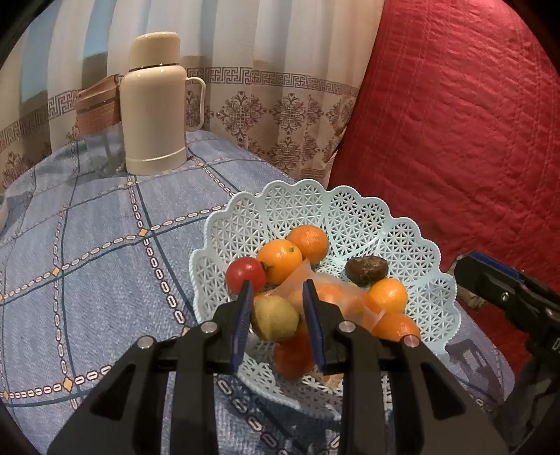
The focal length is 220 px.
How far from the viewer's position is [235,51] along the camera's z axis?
41.5 centimetres

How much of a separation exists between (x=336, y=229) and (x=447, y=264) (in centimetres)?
81.9

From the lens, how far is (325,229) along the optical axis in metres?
0.233

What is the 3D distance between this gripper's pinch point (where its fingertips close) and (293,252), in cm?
4.2

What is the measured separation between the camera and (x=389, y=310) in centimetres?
14.2

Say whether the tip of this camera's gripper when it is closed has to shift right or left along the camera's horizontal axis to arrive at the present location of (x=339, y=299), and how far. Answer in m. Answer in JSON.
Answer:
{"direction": "right", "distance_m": 0.040}

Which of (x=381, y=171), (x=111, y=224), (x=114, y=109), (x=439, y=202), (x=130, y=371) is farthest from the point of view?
(x=381, y=171)

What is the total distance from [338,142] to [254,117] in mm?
508

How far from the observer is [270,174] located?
354 millimetres

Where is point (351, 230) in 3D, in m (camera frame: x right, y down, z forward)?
(0.083, 0.000, 0.230)

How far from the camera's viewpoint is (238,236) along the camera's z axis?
0.608 feet

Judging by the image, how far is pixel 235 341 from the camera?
0.074 m

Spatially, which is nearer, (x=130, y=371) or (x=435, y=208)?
(x=130, y=371)

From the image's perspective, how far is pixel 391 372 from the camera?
0.062 metres

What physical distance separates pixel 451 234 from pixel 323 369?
927 mm

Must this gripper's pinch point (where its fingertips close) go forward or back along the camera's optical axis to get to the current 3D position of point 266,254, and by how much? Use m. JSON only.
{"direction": "forward", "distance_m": 0.034}

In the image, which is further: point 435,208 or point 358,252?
point 435,208

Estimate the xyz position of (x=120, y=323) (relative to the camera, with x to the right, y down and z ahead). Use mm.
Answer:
(-128, 75, 129)

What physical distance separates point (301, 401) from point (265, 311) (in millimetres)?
52

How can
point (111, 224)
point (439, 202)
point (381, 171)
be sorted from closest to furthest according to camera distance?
point (111, 224)
point (439, 202)
point (381, 171)

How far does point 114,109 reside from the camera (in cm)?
23.0

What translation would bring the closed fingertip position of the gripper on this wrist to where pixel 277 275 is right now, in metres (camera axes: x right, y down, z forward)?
(0.000, -0.001, 0.029)

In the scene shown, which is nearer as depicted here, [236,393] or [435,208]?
[236,393]

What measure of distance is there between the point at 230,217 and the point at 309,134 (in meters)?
0.763

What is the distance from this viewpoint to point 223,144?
0.439m

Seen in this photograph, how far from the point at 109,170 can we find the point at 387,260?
18.49 inches

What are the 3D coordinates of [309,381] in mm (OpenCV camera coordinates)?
(20, 93, 109)
